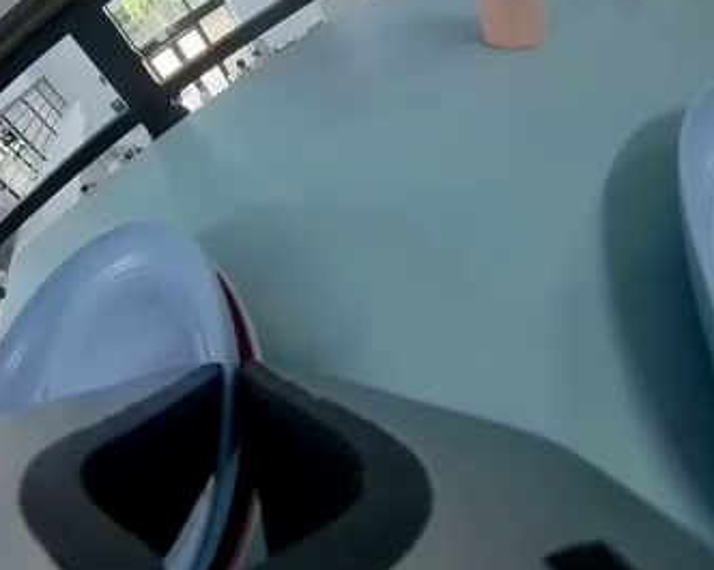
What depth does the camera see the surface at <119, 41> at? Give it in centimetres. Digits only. 27.6
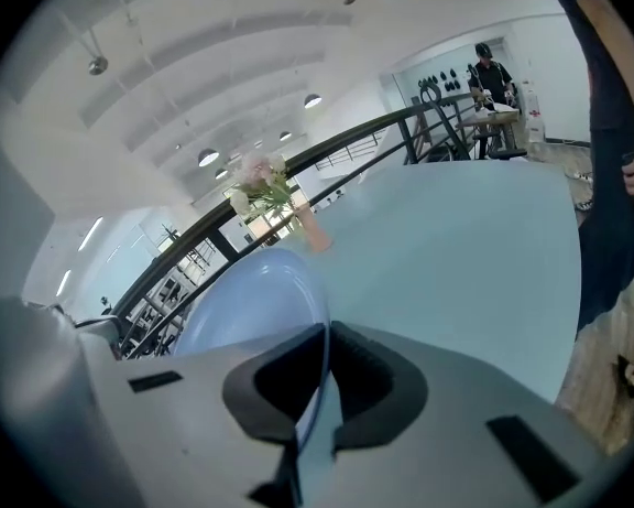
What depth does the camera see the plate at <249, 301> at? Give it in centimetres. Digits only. 20.4
